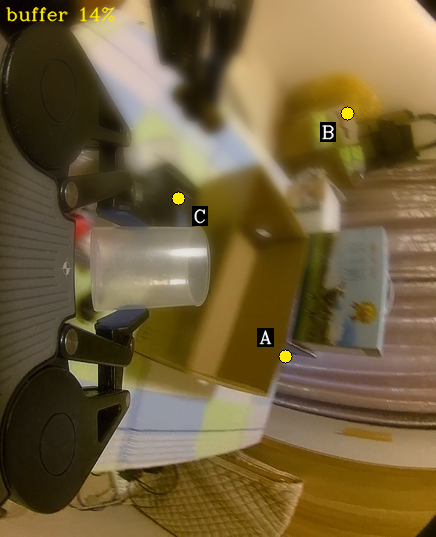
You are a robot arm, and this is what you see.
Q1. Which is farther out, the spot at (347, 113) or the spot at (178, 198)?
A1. The spot at (347, 113).

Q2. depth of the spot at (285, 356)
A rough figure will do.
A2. 150cm.

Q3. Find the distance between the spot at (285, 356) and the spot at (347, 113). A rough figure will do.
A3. 161cm.

